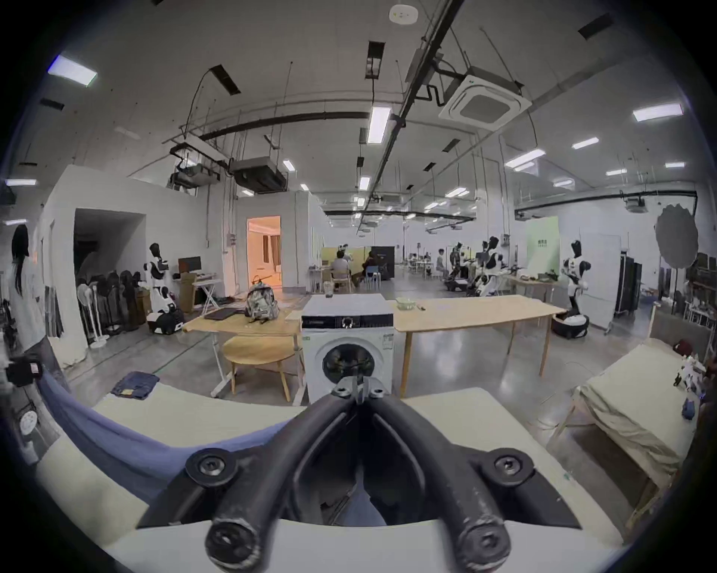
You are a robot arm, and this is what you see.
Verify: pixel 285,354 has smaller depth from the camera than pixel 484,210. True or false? True
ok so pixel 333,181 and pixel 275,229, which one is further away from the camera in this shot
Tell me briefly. Pixel 333,181, by depth.
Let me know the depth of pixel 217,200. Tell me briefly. Looks like 4.90 metres.
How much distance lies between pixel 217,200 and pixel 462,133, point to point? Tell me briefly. I get 7.79 metres.
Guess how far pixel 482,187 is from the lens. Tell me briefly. Somewhere near 5.41 metres.
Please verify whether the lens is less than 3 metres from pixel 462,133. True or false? False
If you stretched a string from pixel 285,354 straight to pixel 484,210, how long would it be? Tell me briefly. Roughly 6.56 metres.
